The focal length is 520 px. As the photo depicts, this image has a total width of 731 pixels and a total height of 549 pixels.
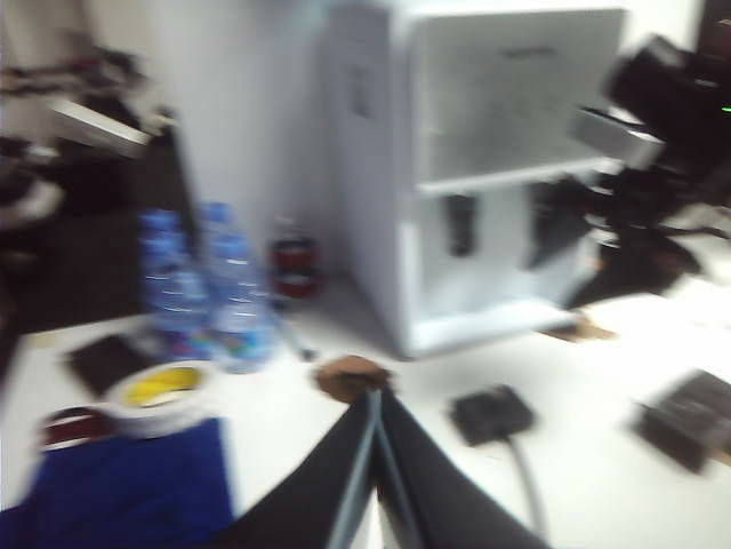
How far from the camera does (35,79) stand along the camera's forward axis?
3.586m

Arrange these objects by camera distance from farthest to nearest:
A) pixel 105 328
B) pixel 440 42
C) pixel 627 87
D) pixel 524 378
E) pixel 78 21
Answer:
1. pixel 78 21
2. pixel 105 328
3. pixel 524 378
4. pixel 440 42
5. pixel 627 87

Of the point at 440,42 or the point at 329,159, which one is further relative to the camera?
the point at 329,159

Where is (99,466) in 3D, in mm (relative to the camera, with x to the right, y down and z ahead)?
(-260, 179, 492)

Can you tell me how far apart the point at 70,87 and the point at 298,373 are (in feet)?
12.974

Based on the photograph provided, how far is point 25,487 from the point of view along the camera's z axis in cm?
49.0

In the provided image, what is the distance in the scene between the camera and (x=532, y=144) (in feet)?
1.720

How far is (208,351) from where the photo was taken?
63.8 cm

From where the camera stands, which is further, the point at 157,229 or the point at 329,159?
the point at 329,159

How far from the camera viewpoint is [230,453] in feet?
1.708

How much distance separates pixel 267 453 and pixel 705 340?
543 millimetres

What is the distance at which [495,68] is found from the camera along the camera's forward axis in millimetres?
474

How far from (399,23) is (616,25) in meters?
0.215

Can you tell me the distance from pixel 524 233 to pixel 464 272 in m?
0.086

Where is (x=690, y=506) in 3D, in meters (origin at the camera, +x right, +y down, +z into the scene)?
(0.269, 0.196, 0.443)

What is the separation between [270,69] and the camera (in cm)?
66.1

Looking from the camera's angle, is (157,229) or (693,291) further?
(693,291)

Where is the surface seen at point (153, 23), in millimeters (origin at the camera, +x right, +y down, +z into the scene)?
(-256, -291, 600)

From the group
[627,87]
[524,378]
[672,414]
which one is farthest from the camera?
[524,378]

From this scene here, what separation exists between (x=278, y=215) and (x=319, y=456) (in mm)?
701

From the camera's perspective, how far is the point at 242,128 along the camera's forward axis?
2.240 ft

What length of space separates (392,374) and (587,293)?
0.885 feet

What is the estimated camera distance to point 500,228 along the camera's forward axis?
613mm
